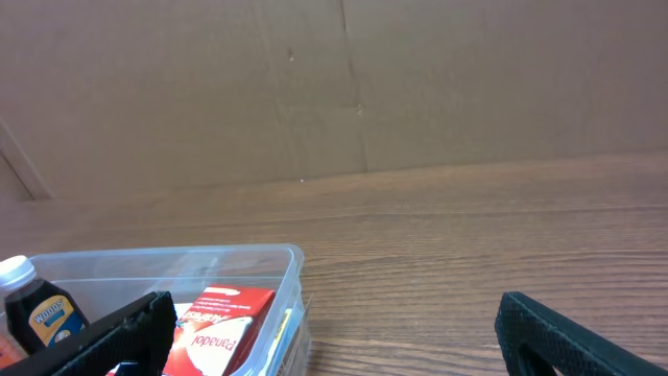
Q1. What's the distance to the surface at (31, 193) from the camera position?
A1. 34.4in

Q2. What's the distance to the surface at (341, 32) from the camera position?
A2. 21.5in

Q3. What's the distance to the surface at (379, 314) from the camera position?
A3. 13.1in

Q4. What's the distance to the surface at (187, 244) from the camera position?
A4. 20.9in

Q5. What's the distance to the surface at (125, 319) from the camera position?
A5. 3.0in

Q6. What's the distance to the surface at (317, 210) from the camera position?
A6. 21.7in

